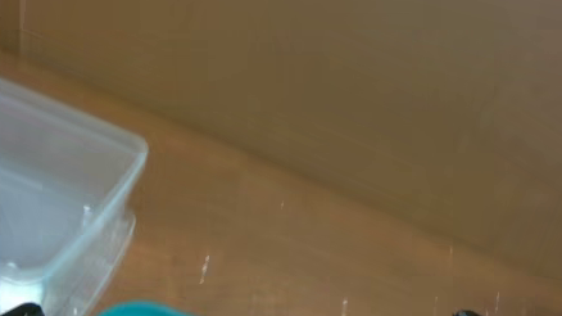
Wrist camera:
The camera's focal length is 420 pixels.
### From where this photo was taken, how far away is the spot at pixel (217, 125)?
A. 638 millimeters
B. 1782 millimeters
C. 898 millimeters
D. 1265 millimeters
A

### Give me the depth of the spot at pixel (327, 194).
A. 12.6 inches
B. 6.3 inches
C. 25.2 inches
C

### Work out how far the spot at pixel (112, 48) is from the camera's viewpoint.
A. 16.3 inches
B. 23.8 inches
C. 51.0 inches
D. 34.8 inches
B

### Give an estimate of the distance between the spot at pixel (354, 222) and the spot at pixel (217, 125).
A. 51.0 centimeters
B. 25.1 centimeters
B

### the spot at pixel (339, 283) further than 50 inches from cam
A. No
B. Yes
A

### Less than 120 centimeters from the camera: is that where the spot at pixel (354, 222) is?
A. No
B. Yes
B

